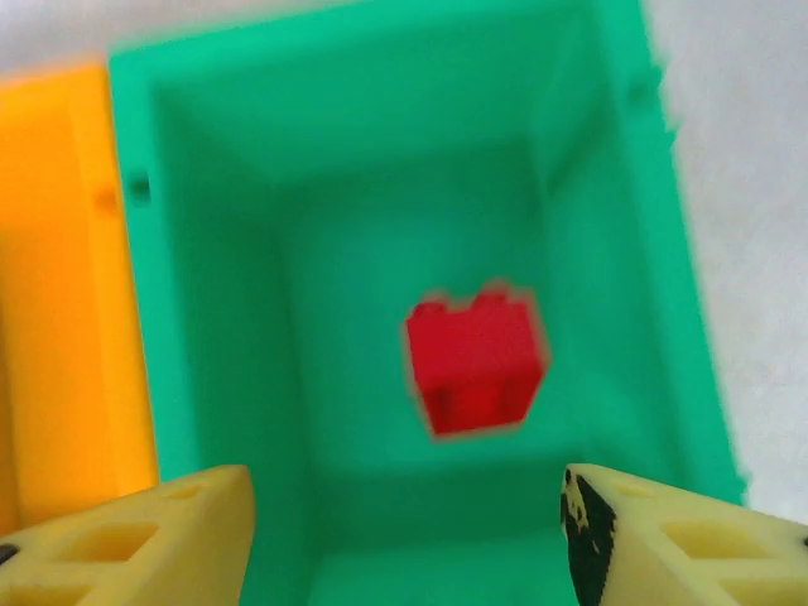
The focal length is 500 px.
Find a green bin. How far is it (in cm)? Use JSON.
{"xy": [335, 164], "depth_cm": 17.6}
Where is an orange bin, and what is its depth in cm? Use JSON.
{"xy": [77, 442], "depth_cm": 19.4}
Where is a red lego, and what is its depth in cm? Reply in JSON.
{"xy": [477, 356], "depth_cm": 12.6}
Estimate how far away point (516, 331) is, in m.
0.125
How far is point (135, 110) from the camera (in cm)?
11.4
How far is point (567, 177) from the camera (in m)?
0.142
